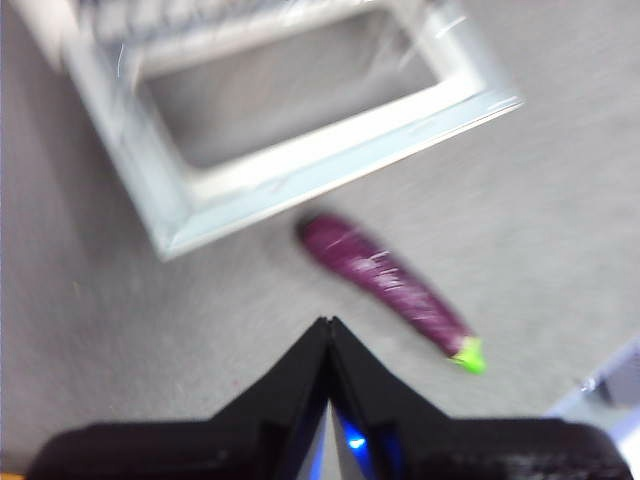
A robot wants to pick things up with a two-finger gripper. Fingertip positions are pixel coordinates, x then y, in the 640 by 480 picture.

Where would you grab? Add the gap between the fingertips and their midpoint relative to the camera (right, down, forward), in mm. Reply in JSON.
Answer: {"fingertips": [[378, 324], [413, 269]], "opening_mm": 52, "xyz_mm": [52, 42, 344]}

